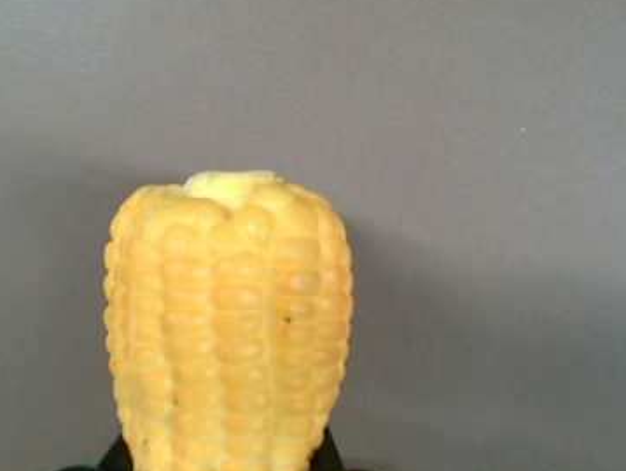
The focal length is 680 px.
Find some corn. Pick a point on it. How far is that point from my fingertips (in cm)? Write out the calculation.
Where the fingertips would meet: at (236, 433), depth ≈ 16.4 cm
Corn: at (228, 263), depth ≈ 11.7 cm
Forward = object depth - fingertip depth = 11.7 - 16.4 = -4.7 cm
Right of the fingertips ≈ 0.2 cm
Down from the fingertips ≈ -4.7 cm
Distance = sqrt(forward^2 + right^2 + down^2) = sqrt((-4.7)^2 + 0.2^2 + (-4.7)^2) = 6.6 cm
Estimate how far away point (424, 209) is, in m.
0.17
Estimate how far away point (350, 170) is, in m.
0.17
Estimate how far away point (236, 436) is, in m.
0.12
